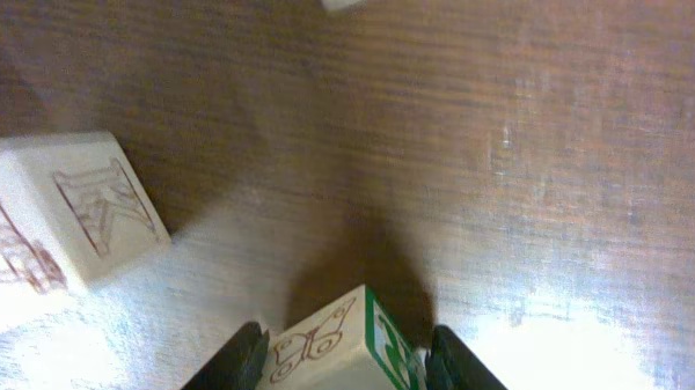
Wrist image vertical direction from the gripper's centerline for the butterfly block at 327,340	up
